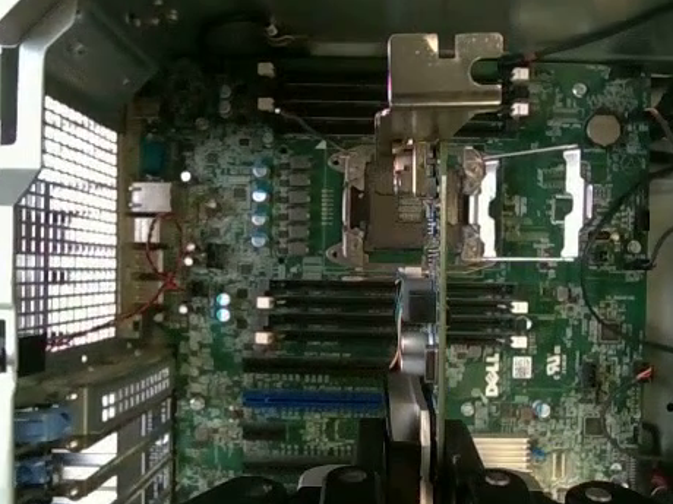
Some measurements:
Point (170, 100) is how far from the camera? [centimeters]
36.0
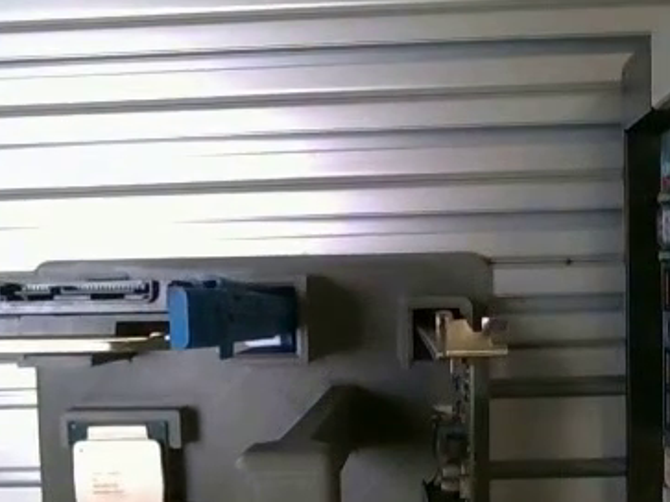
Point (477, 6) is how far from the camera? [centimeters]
34.1
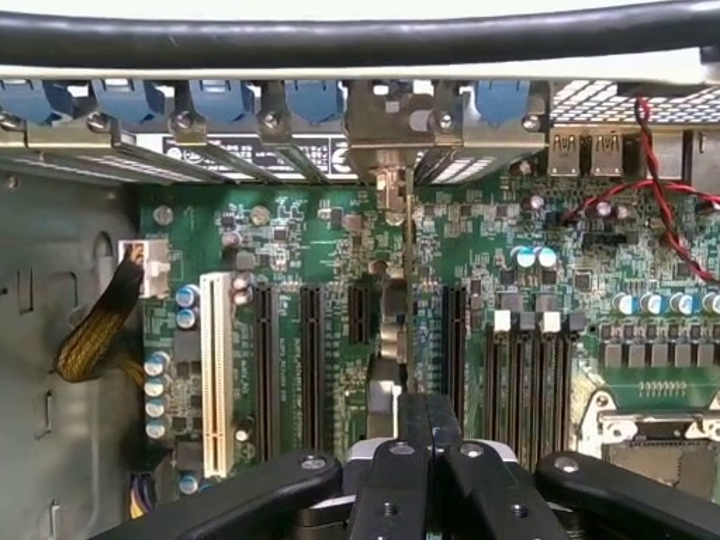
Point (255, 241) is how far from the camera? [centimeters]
24.5
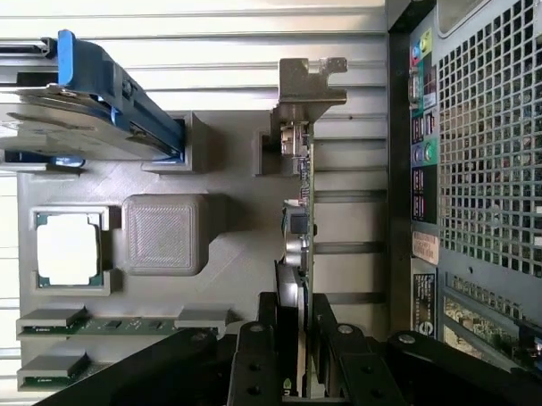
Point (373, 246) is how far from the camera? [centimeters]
27.5
